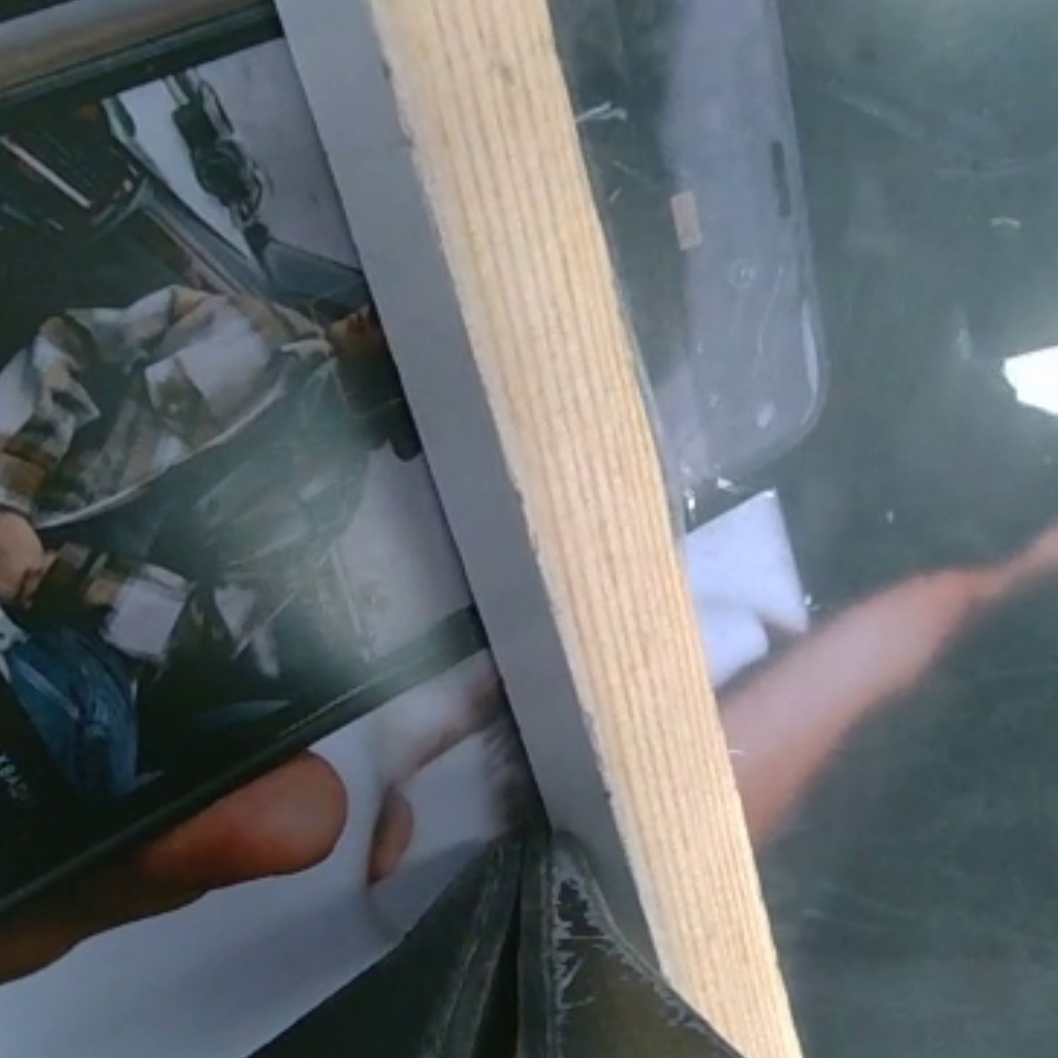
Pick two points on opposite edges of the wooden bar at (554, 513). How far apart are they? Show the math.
Actual size: about 2.4 cm
Edge pixels: (456, 545), (664, 478)
Size in pixels = sqrt((664 - 456)^2 + (545 - 478)^2) = 219 px
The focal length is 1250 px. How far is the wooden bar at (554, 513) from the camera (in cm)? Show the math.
Distance from the camera = focal length * actual size / size in pixels = 1250 * 2.4 / 219 = 13.7 cm
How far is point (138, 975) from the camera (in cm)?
13.2
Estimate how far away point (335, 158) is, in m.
0.114
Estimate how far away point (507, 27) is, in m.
0.114
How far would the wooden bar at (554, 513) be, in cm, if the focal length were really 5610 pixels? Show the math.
Distance from the camera = focal length * actual size / size in pixels = 5610 * 2.4 / 219 = 61.5 cm
